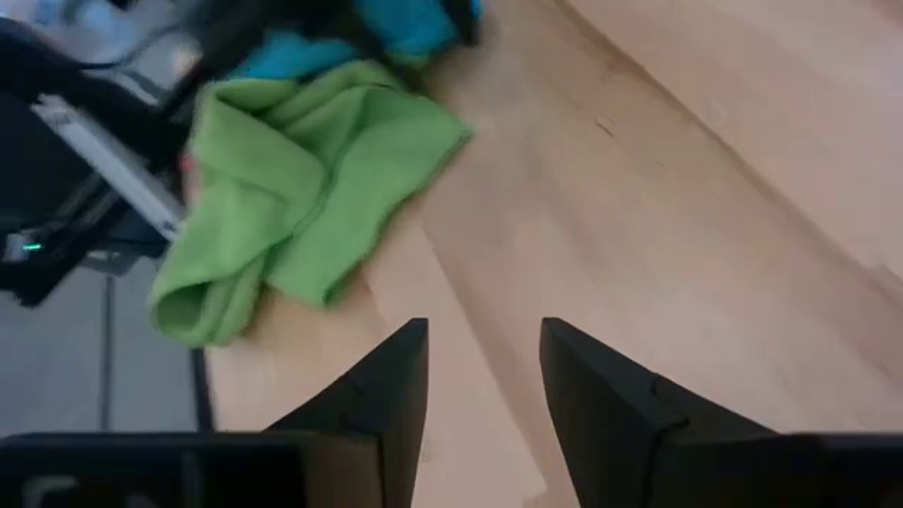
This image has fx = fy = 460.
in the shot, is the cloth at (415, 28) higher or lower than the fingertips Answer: higher
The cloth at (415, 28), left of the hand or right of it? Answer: left
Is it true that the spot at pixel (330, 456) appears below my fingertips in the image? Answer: yes
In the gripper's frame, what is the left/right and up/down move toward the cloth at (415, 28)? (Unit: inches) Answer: left 1.2in and up 3.3in
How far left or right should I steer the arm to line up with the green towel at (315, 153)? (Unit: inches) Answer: left 3.9in
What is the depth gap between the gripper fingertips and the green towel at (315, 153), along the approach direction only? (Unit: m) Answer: about 0.215m
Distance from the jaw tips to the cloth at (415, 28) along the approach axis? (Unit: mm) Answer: about 192mm
